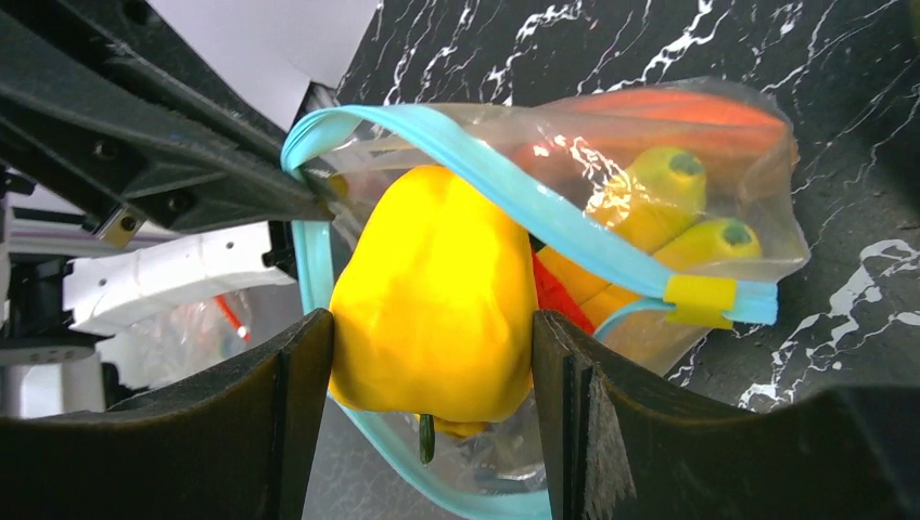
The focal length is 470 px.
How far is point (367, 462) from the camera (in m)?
0.545
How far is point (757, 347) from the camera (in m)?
0.288
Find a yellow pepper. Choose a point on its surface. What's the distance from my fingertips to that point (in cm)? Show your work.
Where the fingertips would meet: pixel (434, 319), depth ≈ 14.9 cm
Yellow pepper: pixel (432, 306), depth ≈ 13.5 cm
Ahead = object depth - fingertip depth = 13.5 - 14.9 = -1.4 cm
Right of the fingertips ≈ 0.0 cm
Down from the fingertips ≈ -0.5 cm
Straight-line distance = √(ahead² + right² + down²) = √((-1.4)² + 0.0² + (-0.5)²) = 1.5 cm
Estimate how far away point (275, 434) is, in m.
0.095
